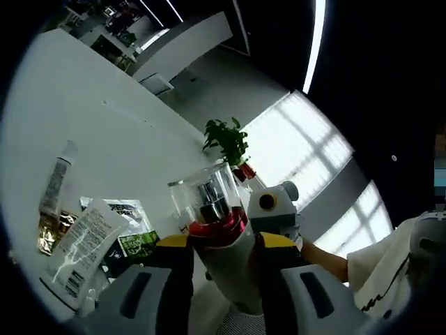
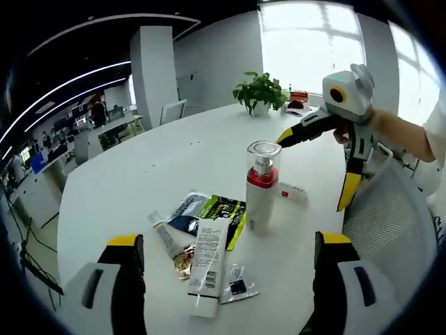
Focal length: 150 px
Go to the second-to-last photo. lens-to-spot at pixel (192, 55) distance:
7.2ft
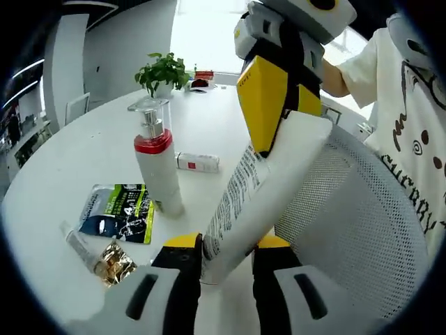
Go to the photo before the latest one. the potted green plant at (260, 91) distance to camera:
2.8ft
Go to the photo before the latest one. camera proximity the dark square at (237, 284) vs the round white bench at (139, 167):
the dark square
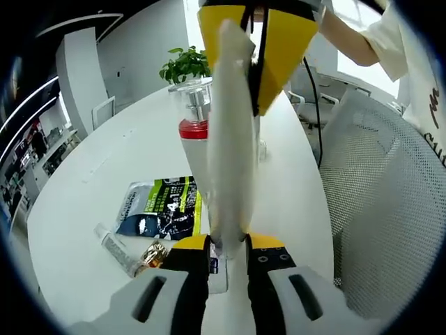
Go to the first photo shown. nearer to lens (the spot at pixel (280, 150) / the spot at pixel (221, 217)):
the spot at pixel (221, 217)
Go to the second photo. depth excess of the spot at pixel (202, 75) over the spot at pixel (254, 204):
8.3ft
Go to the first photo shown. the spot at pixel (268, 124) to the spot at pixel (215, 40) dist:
6.8ft
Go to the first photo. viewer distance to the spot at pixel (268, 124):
8.3ft
